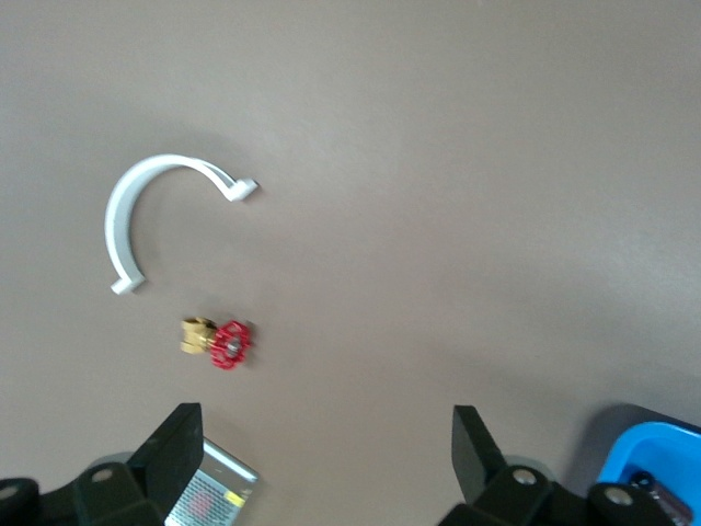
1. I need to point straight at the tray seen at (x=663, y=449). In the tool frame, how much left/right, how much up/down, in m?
The sideways and vertical offset from the gripper's axis to the tray seen at (x=663, y=449) is 0.303 m to the right and 0.130 m down.
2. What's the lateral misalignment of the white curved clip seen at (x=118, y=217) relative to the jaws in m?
Should be 0.248 m to the left.
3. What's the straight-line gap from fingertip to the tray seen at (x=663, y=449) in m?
Around 0.399 m, I'd say.
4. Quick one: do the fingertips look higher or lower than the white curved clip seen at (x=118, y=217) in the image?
In the image, the fingertips appear lower than the white curved clip seen at (x=118, y=217).
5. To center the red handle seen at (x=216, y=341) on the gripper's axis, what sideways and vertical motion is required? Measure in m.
To center the red handle seen at (x=216, y=341) on the tool axis, the gripper moves 0.129 m to the left and 0.035 m down.
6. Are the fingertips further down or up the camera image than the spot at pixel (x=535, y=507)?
The fingertips are further up in the camera image.
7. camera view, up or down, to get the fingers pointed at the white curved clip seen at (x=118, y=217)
I'd say up.
